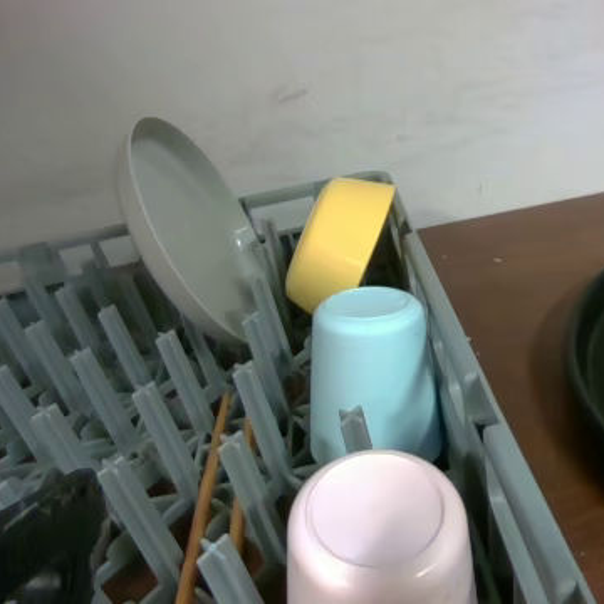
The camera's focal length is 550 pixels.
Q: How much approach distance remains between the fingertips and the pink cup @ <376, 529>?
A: ~0.051 m
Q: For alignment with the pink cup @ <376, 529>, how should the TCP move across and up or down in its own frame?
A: Right by 0.002 m, down by 0.067 m
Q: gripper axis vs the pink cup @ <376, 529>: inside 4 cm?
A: No
